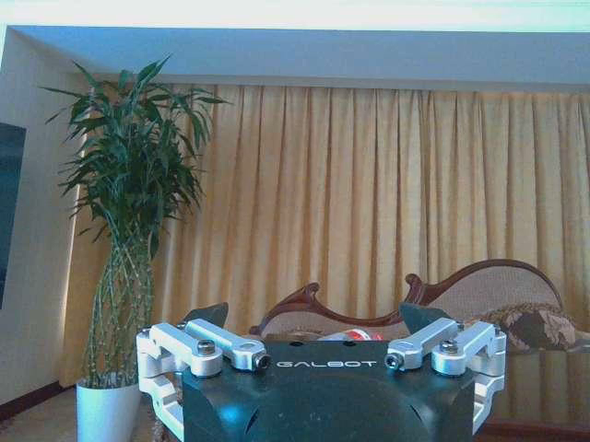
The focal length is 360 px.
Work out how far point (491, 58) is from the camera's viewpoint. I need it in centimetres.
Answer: 213 centimetres
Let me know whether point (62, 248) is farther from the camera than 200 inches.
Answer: No
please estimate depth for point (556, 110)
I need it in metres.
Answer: 2.64 metres
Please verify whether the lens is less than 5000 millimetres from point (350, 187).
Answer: Yes
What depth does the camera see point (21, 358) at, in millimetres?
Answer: 2257 millimetres
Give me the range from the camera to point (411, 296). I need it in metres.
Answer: 2.01 metres
